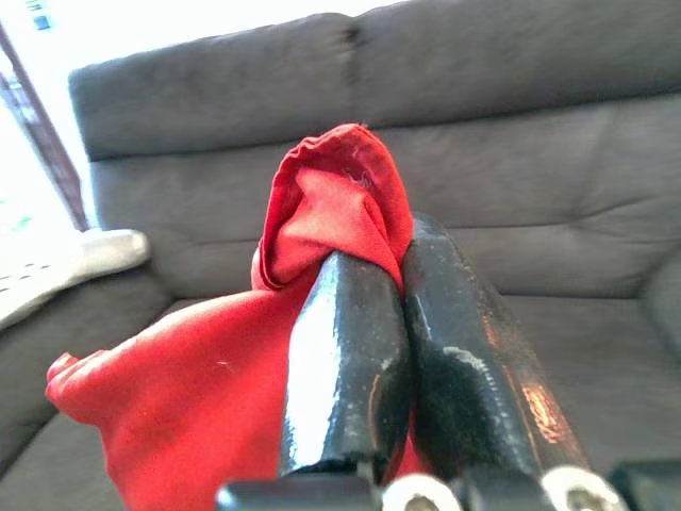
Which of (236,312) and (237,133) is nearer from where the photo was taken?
(236,312)

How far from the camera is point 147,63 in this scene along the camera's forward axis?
2.874 feet

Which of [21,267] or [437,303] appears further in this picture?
[21,267]

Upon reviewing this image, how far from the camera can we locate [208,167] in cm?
90.6

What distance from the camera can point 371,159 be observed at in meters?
0.07

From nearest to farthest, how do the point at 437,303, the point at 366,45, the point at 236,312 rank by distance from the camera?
the point at 437,303 < the point at 236,312 < the point at 366,45

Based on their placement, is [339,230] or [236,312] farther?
[236,312]

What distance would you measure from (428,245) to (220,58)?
886 mm

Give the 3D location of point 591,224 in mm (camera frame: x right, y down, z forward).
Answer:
(416, -41, 718)

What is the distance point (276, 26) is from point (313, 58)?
0.11 metres

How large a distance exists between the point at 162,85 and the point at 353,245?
0.94m

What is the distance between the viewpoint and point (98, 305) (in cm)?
86.0

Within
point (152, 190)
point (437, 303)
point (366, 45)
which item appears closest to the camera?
point (437, 303)

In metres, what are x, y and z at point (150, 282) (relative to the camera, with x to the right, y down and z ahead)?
(-0.422, 0.075, 0.956)

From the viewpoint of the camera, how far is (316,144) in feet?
0.25

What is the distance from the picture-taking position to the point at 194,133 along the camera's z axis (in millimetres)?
887

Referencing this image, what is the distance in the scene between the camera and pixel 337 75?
80.9cm

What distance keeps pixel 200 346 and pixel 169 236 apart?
2.958 feet

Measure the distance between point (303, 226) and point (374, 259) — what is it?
18 mm

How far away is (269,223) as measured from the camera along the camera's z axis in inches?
3.43

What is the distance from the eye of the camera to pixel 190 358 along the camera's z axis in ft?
0.34

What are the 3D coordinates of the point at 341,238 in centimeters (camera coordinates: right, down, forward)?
(0.0, -0.2, 6.8)
